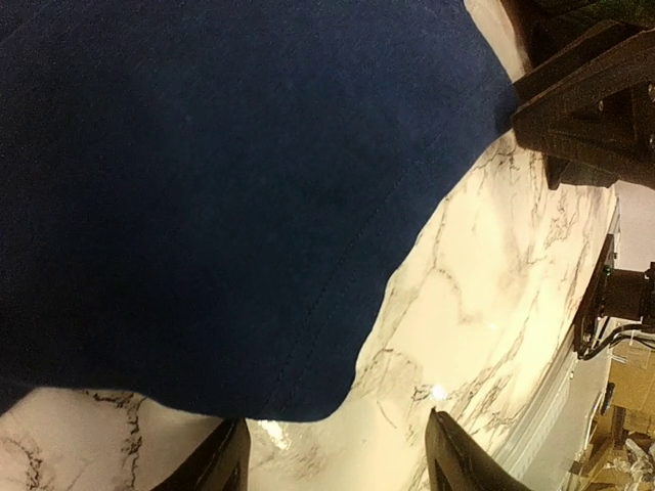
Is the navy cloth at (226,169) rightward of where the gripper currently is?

No

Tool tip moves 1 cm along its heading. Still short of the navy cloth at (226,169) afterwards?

Yes

